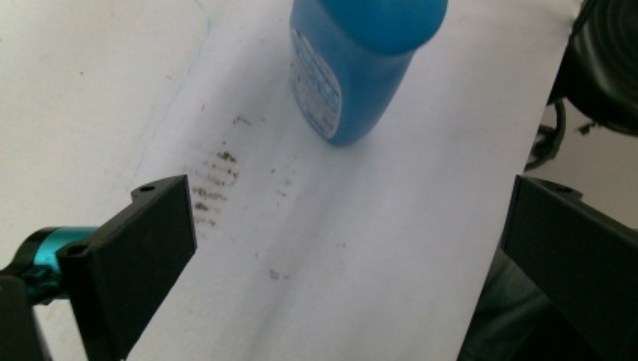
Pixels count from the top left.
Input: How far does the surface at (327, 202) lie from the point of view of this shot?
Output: The scene depth at the surface at (327, 202) is 27cm.
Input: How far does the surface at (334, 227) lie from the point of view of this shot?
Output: The scene depth at the surface at (334, 227) is 27cm.
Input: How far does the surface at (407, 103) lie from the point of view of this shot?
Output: The scene depth at the surface at (407, 103) is 29cm.
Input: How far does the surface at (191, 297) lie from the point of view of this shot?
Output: The scene depth at the surface at (191, 297) is 26cm.
